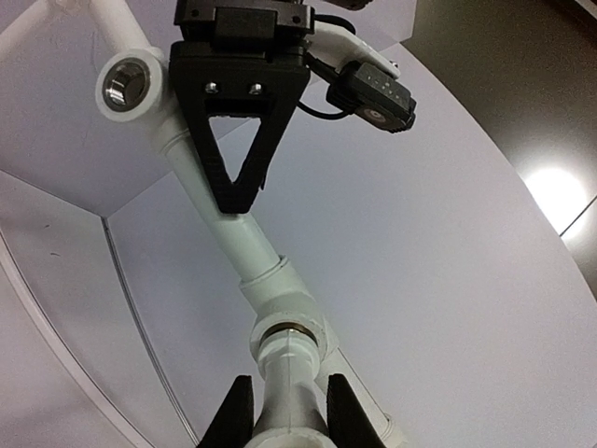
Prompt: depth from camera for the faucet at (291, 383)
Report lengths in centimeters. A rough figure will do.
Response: 10 cm.

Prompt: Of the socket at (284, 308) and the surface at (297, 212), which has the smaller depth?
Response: Going with the socket at (284, 308).

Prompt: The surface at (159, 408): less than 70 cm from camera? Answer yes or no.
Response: yes

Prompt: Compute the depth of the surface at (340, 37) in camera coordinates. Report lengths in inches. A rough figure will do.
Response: Looks like 6 in.

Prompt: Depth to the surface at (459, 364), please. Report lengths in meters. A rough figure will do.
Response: That's 0.54 m.

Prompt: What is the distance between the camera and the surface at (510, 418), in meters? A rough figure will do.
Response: Around 0.48 m.

